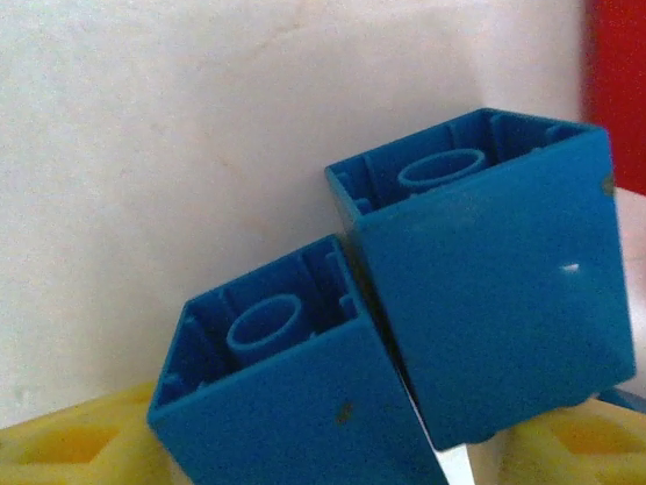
How wide do my fingers need to spread to hold the small blue plastic cube brick at <479, 218> (cm)? Reply in plain English.
Probably around 3.1cm.
Can you tell how far the small blue plastic cube brick at <479, 218> is from the camera (cm)? Reply in plain English.
Approximately 5.3cm.
Guess the length of the small blue plastic cube brick at <479, 218>. Measure in cm. Reply in plain English.
It measures roughly 4.6cm.
I need the actual distance from the blue lego at <280, 405> to the small blue plastic cube brick at <479, 218>, not the on-screen one. Measure in cm. Reply in plain English.
Roughly 3.4cm in a straight line.
